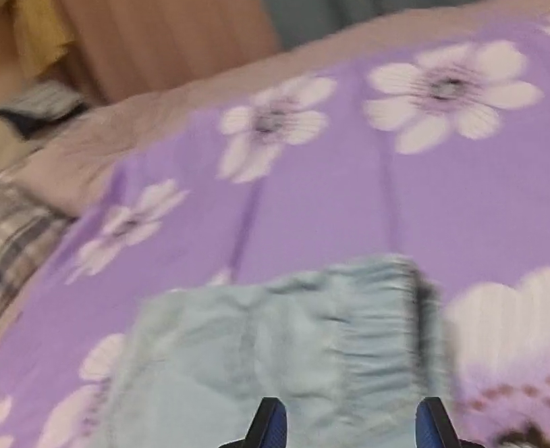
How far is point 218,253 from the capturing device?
0.445 m

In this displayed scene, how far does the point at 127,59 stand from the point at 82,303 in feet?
4.283

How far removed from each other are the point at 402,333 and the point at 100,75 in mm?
1783

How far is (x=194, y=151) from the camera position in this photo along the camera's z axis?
0.773 metres

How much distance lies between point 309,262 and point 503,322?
0.574 ft

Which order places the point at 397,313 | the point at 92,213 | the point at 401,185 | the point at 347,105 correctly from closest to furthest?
the point at 397,313
the point at 401,185
the point at 347,105
the point at 92,213

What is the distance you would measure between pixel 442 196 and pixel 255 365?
229 millimetres

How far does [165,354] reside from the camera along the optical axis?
10.02 inches

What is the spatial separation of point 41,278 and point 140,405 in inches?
23.67

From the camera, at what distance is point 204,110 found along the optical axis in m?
0.786

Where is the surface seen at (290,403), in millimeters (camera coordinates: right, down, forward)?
(5, 79, 173)

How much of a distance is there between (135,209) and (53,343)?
0.363m

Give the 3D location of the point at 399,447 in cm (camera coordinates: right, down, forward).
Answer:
(4.3, 8.0, 12.9)

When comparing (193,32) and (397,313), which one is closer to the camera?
(397,313)

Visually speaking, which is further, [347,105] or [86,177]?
[86,177]

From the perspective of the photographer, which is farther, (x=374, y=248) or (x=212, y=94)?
(x=212, y=94)

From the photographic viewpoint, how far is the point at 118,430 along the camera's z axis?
0.771 feet

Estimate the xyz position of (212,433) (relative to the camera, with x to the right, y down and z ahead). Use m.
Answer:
(-0.036, 0.105, 0.195)

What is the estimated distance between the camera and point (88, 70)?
158.6cm

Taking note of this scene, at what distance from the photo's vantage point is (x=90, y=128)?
1132mm

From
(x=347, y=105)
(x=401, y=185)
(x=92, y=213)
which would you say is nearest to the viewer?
(x=401, y=185)

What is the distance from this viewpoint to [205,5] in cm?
136.7

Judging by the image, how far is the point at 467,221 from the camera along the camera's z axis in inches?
11.59
